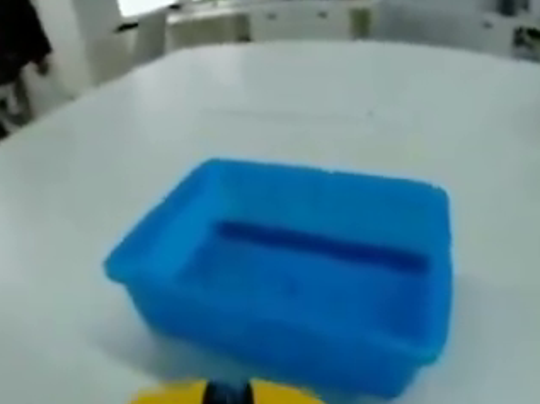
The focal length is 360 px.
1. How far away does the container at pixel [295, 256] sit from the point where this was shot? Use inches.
9.6 inches
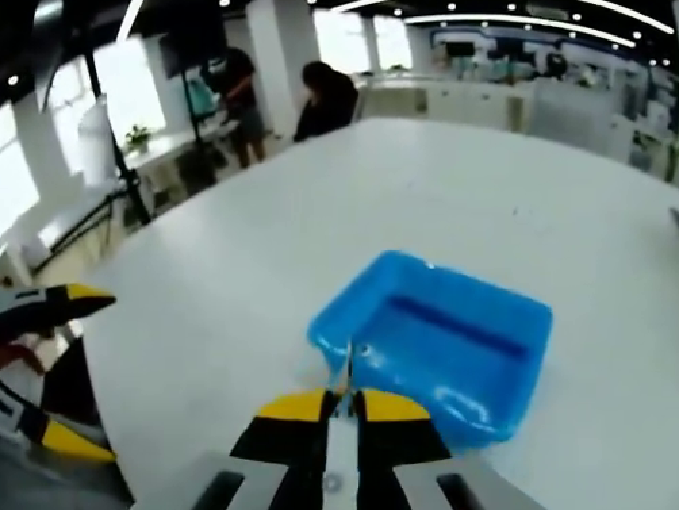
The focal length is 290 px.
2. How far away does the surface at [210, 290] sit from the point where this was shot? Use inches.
14.2 inches
